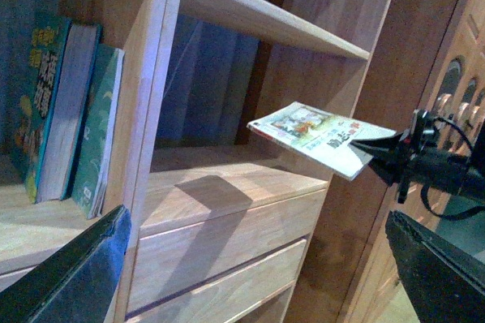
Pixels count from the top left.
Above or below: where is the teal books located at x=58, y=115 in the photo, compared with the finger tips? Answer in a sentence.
The teal books located at x=58, y=115 appears above the finger tips in the photo.
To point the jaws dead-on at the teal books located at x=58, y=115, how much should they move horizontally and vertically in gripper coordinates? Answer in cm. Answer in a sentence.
The gripper should go 22.7 cm to the left and 9.8 cm down.
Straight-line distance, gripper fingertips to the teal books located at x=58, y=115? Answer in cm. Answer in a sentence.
The separation between the fingertips and the teal books located at x=58, y=115 measures 39.3 cm.
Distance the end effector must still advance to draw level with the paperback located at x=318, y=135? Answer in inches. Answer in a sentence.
In the pointing direction, the distance still to close between the jaws and the paperback located at x=318, y=135 is 13.7 in.
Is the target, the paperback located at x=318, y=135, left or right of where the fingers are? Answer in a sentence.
To reach the paperback located at x=318, y=135, the hand has to go right.
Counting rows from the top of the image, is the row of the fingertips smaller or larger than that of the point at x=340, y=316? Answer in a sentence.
The row number is smaller for the fingertips.
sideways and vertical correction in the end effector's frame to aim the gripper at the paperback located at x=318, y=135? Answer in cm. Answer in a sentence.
Move the gripper 12.5 cm to the right and 15.0 cm down.
